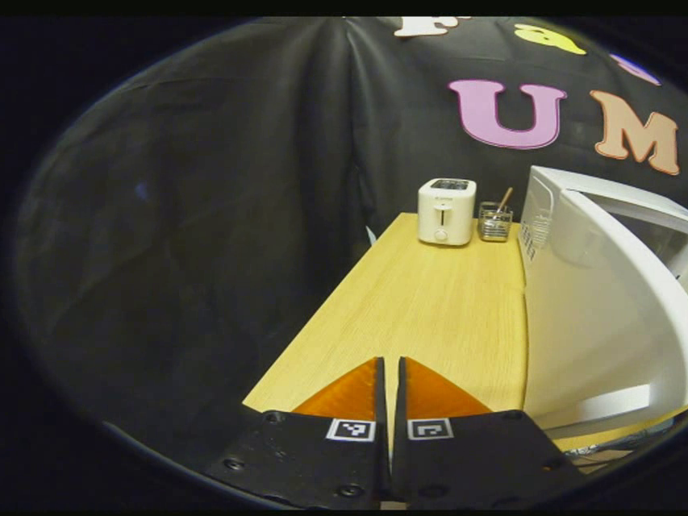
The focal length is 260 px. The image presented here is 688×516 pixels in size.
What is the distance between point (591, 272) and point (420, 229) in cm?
44.8

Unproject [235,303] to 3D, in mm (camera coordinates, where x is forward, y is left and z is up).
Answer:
(497, 230, -103)

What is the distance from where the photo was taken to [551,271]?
0.25 meters

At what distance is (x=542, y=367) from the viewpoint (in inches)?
7.86

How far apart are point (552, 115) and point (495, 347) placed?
2.155 ft

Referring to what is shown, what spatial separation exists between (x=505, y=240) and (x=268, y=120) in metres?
0.63

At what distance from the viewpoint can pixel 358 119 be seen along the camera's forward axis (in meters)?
0.65

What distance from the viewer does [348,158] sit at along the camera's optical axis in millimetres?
709

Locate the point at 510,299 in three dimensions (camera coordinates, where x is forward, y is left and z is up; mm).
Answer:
(380, -290, -83)

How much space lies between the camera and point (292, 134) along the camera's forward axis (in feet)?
1.68

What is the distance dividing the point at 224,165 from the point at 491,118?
25.41 inches

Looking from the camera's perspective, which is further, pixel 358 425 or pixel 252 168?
pixel 252 168

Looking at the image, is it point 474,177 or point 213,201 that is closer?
point 213,201

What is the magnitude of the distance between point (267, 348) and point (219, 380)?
0.521 feet

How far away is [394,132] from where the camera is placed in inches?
25.62

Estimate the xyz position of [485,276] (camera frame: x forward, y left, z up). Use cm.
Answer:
(44.8, -27.4, -4.1)

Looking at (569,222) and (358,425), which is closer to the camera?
(358,425)

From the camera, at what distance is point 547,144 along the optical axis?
45.5 cm

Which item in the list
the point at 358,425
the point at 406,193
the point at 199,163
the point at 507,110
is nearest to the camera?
the point at 358,425

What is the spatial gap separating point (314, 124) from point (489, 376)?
0.68 meters

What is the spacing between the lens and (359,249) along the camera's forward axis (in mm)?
887

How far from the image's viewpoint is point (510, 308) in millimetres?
362

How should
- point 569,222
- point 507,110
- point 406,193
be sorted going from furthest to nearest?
point 406,193 → point 507,110 → point 569,222
